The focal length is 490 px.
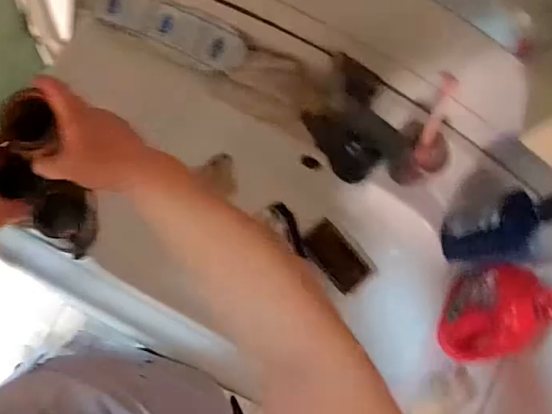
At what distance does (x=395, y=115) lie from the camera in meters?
0.68

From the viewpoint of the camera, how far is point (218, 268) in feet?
1.14

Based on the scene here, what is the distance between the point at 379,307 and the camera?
2.539 feet

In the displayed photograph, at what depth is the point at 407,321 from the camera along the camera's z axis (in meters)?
0.73

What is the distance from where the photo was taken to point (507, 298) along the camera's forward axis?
554mm

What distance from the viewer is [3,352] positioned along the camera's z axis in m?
1.09

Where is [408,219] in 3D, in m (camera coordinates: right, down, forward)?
(0.214, 0.016, 0.765)

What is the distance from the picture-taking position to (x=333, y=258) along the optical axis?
32.15 inches

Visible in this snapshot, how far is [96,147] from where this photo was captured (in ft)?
1.34

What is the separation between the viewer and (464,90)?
63.4cm

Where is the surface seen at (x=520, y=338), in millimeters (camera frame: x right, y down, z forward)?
(313, 145, 538)

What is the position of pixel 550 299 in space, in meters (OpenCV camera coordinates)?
(0.334, 0.095, 0.509)
